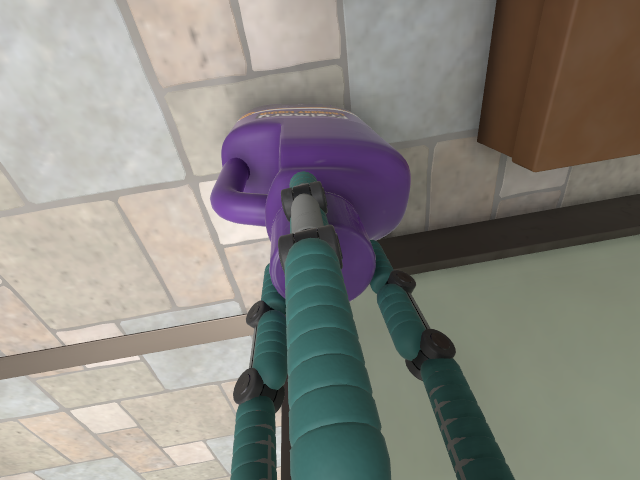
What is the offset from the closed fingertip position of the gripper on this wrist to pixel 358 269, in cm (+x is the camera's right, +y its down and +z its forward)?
(2.1, 1.1, -1.8)

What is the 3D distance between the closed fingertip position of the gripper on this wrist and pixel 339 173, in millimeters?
52

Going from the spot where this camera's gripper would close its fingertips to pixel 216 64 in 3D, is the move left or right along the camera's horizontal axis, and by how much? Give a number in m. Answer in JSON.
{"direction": "left", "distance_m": 0.119}

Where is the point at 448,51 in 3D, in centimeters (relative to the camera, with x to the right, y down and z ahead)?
(15.6, -22.8, 36.0)

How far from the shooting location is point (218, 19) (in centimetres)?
32.2

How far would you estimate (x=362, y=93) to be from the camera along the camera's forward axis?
1.231 feet

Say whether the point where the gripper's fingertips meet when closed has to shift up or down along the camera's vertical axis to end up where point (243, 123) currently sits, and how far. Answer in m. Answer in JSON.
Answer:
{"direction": "up", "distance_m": 0.116}

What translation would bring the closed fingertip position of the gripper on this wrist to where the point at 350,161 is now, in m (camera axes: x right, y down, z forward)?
(0.022, -0.059, 0.029)

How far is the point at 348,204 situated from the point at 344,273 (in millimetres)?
43

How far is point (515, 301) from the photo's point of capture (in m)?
0.358

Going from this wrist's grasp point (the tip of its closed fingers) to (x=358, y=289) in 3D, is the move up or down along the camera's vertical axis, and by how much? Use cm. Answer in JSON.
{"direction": "down", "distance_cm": 2.3}

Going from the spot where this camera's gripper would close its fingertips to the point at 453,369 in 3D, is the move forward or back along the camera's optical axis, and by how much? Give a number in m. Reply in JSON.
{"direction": "back", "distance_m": 0.061}

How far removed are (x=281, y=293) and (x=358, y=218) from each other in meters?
0.061

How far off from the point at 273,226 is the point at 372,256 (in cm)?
6.1

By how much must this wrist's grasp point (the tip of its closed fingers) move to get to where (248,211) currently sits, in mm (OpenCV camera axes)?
(-49, -25, 30)

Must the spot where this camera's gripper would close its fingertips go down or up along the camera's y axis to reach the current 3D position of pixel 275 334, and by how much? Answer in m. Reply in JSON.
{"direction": "down", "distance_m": 0.041}

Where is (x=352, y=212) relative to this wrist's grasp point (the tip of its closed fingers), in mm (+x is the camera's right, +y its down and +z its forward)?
(19, -20, -8)

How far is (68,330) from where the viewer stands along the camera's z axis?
53.2 centimetres

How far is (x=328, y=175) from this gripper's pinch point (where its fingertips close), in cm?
4.7

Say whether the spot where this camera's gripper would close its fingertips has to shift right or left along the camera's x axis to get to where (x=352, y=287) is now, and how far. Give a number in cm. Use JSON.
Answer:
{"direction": "right", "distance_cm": 1.9}
